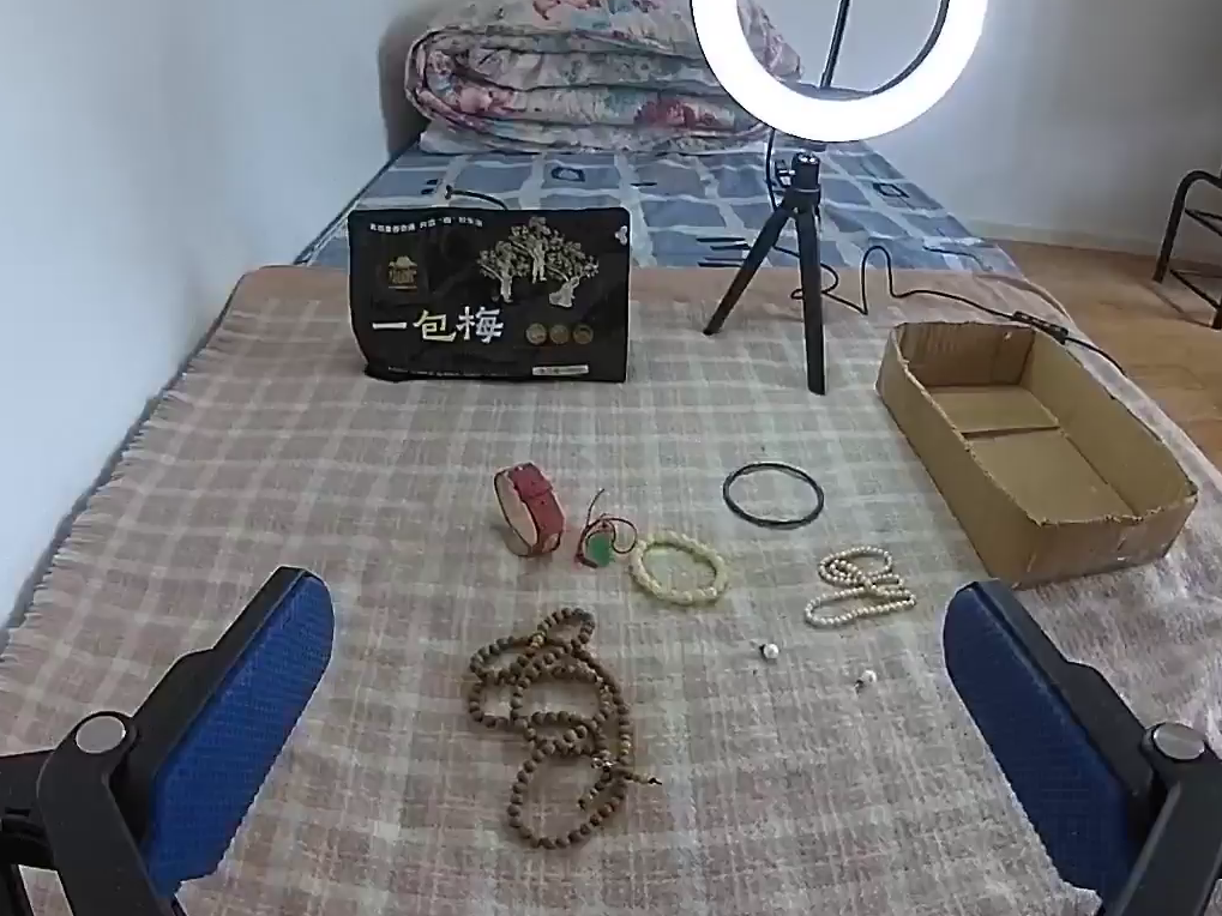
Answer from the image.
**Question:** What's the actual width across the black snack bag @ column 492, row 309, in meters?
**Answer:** 0.145 m

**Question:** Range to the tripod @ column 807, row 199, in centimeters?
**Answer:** 62.1 cm

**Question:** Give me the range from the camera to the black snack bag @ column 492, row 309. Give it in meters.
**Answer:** 0.608 m

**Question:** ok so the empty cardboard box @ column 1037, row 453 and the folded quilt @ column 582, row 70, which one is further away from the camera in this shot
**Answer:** The folded quilt

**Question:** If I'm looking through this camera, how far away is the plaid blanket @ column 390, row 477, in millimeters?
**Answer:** 507 mm

